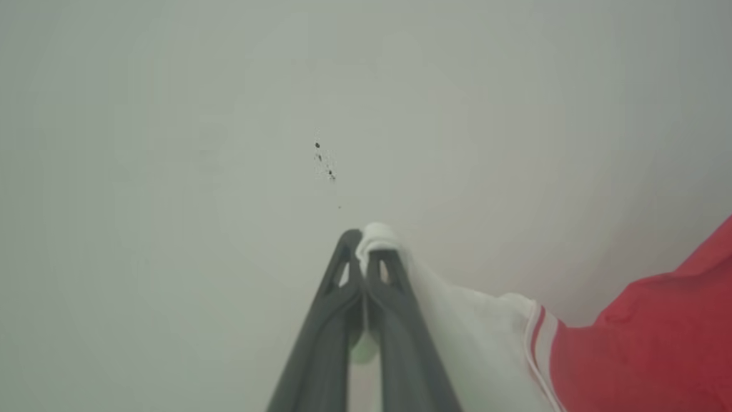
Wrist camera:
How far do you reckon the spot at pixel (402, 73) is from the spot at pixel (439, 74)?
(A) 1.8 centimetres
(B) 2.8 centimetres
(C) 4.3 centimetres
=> C
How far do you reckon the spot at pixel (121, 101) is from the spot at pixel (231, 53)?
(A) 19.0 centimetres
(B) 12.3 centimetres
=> B
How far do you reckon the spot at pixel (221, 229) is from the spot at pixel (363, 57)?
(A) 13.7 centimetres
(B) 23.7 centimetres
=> B
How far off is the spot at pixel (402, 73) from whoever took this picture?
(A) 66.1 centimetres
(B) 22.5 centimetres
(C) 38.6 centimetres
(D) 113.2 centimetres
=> C
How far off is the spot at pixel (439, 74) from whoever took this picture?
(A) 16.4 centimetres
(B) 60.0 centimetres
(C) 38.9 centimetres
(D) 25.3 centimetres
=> C
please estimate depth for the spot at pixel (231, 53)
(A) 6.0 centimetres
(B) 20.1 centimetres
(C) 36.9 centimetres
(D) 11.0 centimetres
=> C
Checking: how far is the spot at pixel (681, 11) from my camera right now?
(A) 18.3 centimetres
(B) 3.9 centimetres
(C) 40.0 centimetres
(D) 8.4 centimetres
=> C
